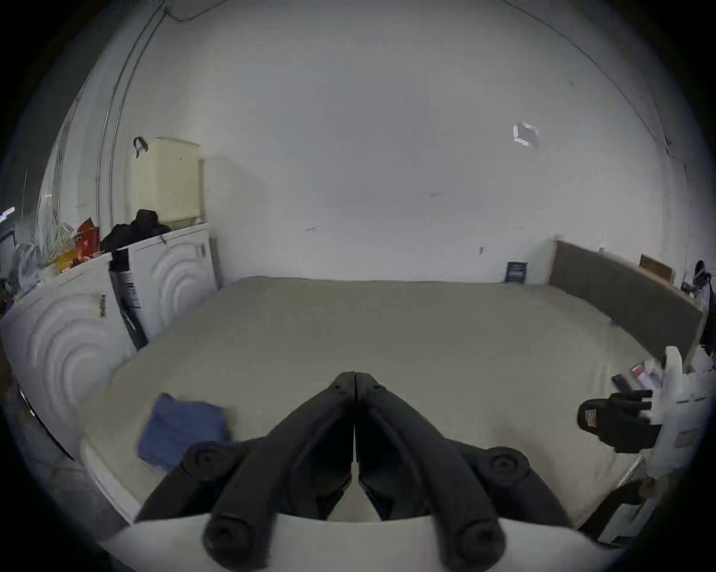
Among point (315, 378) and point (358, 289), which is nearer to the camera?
point (315, 378)

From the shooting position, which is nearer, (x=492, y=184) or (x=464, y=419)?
(x=464, y=419)

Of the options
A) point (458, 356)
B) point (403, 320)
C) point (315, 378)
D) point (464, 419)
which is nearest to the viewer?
point (464, 419)

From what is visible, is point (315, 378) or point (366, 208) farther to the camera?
point (366, 208)

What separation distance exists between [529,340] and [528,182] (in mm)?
1018

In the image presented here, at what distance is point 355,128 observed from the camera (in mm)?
880

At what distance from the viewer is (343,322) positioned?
2.309ft

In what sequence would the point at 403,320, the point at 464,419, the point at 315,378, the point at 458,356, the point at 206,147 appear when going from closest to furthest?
the point at 464,419 → the point at 315,378 → the point at 458,356 → the point at 403,320 → the point at 206,147

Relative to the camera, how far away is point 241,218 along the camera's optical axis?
1.064 m

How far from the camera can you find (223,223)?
3.527ft

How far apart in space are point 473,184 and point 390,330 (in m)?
0.929

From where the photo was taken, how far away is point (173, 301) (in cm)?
73.1

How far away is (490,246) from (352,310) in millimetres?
916

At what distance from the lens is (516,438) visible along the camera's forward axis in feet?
0.856

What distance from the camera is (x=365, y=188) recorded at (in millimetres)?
999

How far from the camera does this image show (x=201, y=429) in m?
0.264

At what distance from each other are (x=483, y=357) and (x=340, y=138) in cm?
112.5

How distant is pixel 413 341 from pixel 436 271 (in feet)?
2.189

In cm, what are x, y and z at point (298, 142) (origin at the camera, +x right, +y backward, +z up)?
(-31.2, -90.9, 75.9)

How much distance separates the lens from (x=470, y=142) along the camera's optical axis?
2.860 ft

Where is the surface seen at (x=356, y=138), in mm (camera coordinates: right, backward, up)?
(-12, -902, 755)

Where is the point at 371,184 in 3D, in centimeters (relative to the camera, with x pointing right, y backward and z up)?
(6.7, -99.2, 52.3)

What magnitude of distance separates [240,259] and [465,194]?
1354 mm
